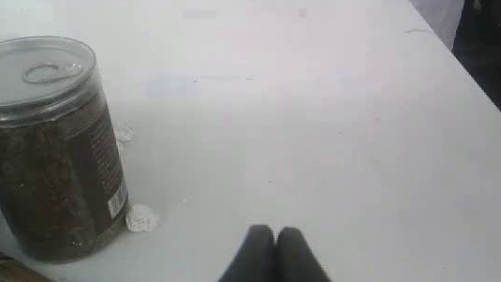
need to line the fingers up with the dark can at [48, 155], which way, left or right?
Left
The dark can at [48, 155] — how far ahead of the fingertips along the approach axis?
13.1 centimeters
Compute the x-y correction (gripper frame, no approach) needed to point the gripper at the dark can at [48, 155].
Left: 12.0 centimeters; down: 2.5 centimeters
